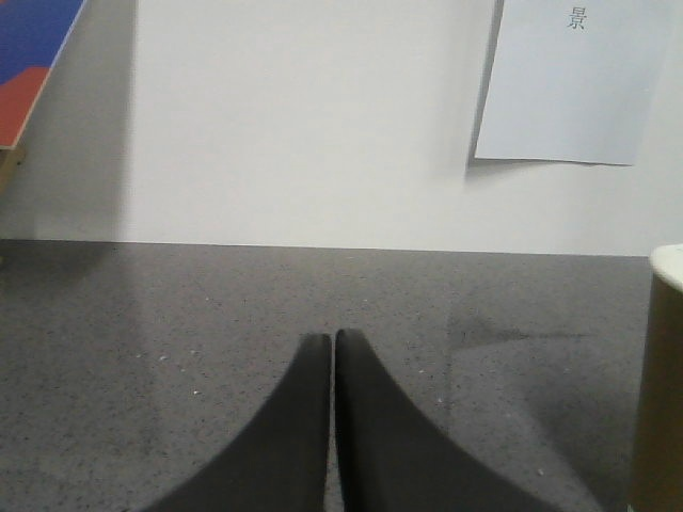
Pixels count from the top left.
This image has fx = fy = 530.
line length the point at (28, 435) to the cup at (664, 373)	31.6 cm
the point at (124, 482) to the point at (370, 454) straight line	23.8 cm
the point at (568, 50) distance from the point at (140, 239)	53.0 cm
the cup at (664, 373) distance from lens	21.6 cm
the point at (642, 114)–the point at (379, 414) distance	65.3 cm
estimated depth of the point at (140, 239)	62.9 cm
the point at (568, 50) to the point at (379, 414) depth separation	50.1 cm
